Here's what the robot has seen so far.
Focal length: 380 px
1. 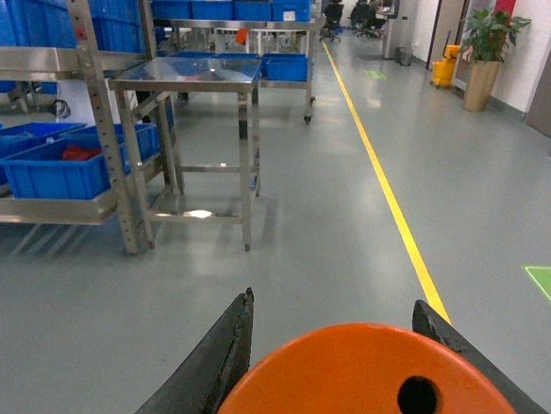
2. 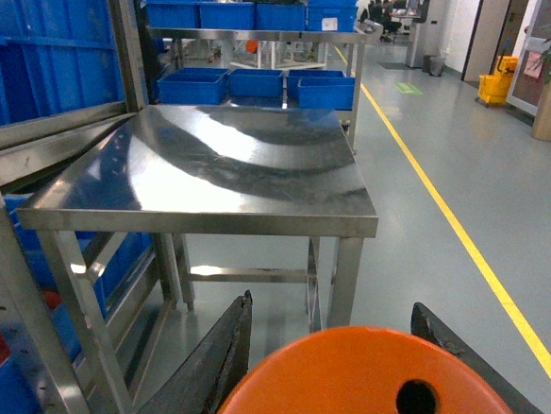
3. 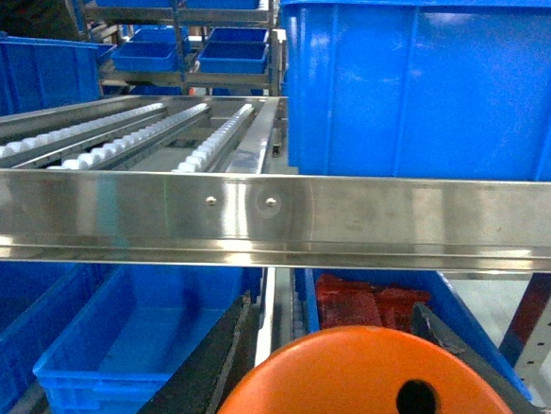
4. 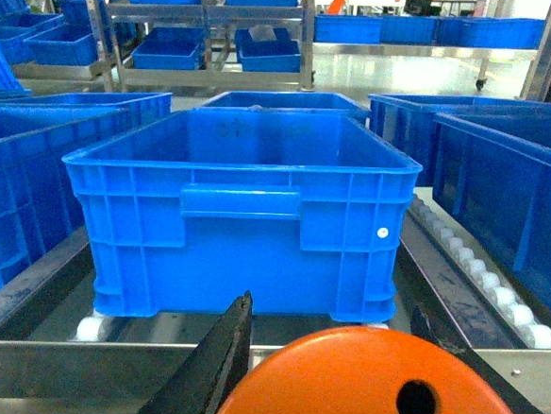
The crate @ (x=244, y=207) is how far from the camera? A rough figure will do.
~32 cm
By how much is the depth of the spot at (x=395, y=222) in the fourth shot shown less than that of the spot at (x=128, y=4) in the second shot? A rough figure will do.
62 cm
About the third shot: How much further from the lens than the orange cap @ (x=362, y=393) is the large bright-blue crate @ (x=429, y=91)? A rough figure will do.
~27 cm
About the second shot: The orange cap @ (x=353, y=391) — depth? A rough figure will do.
~6 cm
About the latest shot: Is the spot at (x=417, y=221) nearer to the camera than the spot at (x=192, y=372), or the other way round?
The spot at (x=192, y=372)
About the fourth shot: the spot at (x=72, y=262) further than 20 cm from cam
Yes
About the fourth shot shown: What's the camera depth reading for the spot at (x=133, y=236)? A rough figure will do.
~35 cm
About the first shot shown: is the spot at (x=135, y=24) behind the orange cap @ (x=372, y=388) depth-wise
Yes
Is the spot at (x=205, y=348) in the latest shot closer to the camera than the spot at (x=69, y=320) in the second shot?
Yes
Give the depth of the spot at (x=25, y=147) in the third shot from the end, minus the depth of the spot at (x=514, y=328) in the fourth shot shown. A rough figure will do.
22 cm
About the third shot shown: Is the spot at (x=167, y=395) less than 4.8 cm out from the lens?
No
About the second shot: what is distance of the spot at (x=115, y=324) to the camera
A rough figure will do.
~107 cm
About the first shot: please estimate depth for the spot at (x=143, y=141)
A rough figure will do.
~213 cm
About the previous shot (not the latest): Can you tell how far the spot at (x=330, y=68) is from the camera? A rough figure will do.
~32 cm
